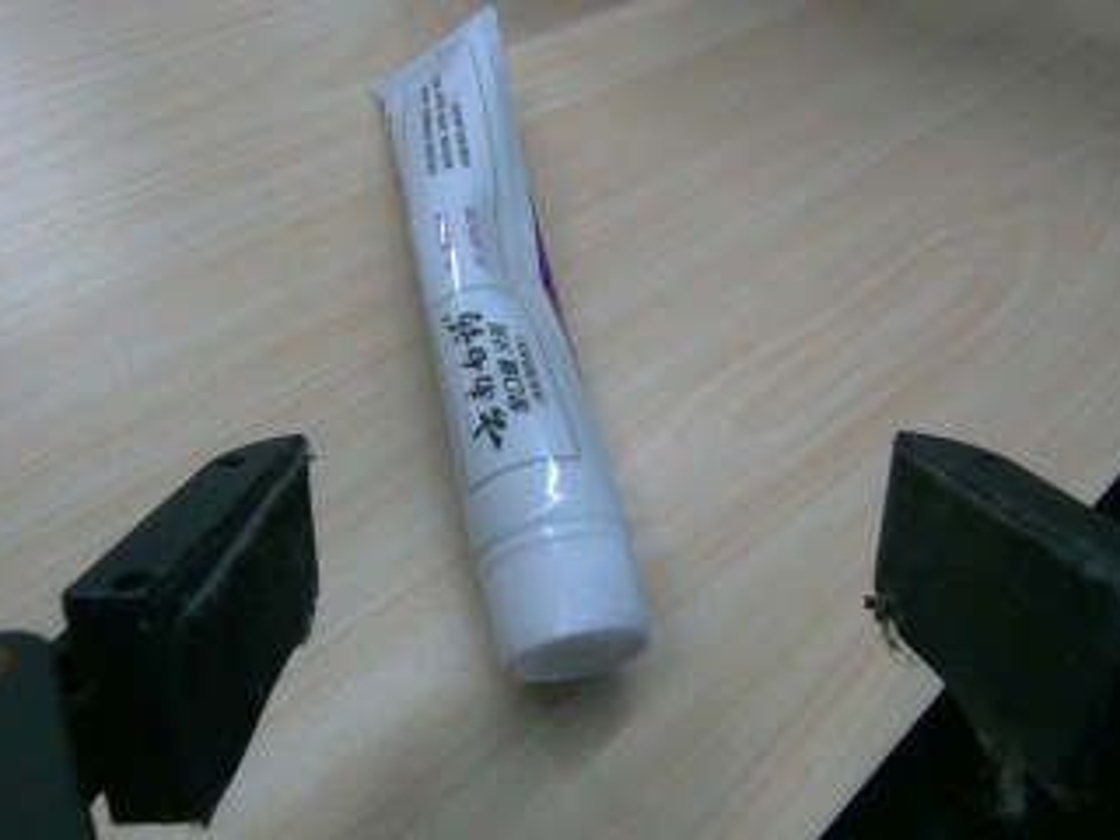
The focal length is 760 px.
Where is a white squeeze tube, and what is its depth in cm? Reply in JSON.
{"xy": [540, 498], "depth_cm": 13.4}
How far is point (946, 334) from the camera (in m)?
0.208
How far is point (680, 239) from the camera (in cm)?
22.1
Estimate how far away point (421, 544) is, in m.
0.156
